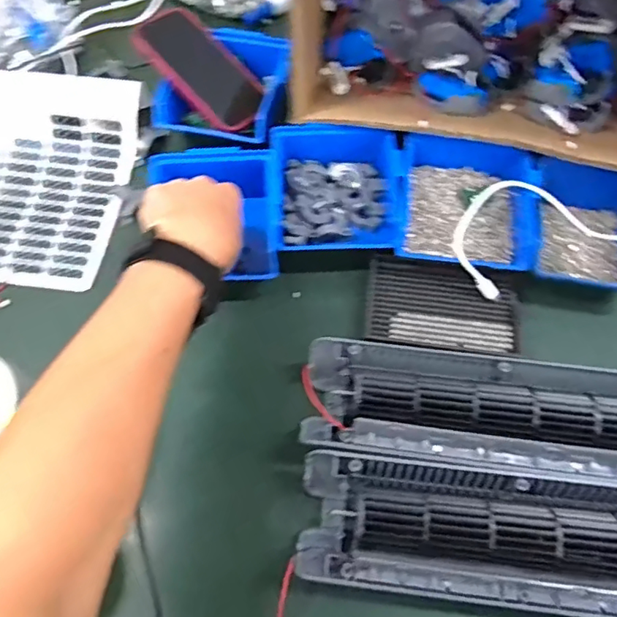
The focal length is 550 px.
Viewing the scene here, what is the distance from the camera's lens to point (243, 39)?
594mm

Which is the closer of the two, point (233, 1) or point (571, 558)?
point (571, 558)

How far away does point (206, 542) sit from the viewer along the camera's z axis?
1.421 ft

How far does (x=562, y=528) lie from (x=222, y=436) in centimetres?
26.9

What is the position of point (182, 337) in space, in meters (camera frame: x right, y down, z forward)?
(-0.079, 0.018, 0.341)

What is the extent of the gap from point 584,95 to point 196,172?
1.274 ft

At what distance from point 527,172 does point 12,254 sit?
1.694 ft

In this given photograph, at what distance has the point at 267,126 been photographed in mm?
549

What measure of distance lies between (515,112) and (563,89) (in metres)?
0.059

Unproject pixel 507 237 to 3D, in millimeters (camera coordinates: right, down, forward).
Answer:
(188, -67, 523)

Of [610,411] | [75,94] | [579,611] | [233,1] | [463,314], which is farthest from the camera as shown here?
[233,1]

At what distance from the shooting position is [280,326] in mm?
515

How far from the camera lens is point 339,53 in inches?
22.29

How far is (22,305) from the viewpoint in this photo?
52.1 cm

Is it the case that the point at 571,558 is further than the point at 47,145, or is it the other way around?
the point at 47,145

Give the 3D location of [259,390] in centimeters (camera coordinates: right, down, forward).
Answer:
(-4.5, 7.5, 50.0)

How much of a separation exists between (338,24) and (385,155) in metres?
0.153

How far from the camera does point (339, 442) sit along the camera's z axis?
16.19 inches

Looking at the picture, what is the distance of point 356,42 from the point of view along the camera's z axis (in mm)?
549

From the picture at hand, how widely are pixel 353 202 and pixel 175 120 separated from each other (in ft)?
0.681

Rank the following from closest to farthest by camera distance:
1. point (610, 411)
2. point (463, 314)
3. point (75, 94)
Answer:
1. point (610, 411)
2. point (463, 314)
3. point (75, 94)

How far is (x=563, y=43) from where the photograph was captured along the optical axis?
1.879 feet

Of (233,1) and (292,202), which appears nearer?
(292,202)
